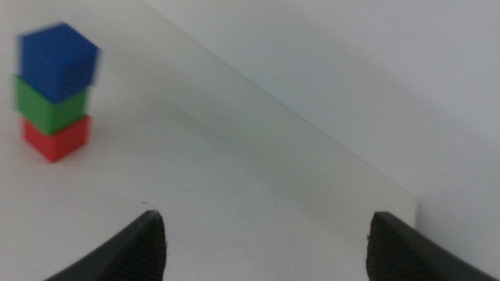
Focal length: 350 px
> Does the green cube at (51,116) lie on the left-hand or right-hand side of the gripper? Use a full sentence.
Horizontally, the green cube at (51,116) is offset from the gripper to the left.
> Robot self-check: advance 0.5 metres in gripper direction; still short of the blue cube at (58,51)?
no
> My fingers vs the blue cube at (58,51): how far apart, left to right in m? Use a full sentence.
The lateral offset of the blue cube at (58,51) from the gripper fingertips is 0.185 metres left.
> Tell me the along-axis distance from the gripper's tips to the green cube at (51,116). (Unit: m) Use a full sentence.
Along where the gripper points, the separation between its tips and the green cube at (51,116) is 0.249 metres.
